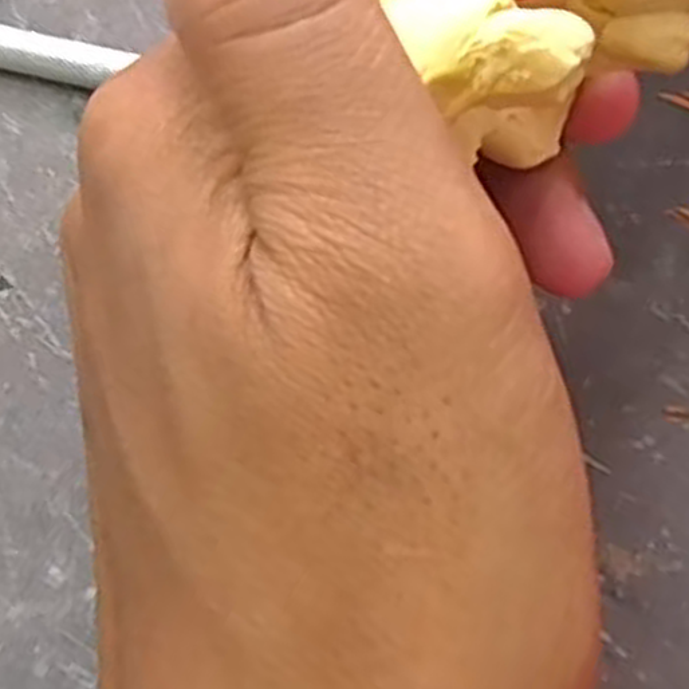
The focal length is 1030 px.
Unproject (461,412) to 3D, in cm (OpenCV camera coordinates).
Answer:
(1.0, 0.6, 9.7)

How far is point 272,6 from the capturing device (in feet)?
0.313

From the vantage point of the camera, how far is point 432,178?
9.8 centimetres

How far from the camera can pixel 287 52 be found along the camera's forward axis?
96 millimetres

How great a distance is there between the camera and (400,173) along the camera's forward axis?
9.7 centimetres

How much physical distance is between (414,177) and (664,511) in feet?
0.340

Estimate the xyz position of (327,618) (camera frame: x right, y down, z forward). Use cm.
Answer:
(-0.2, 2.5, 10.0)

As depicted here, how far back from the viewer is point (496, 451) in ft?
0.322

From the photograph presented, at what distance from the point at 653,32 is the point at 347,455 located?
71 millimetres

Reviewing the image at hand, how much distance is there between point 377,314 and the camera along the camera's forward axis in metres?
0.095

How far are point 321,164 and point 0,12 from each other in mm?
119

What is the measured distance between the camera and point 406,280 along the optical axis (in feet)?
0.312

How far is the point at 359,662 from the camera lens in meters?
0.100

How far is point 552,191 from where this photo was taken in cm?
14.7

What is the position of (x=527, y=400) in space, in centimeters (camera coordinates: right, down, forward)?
(1.6, 0.5, 9.9)
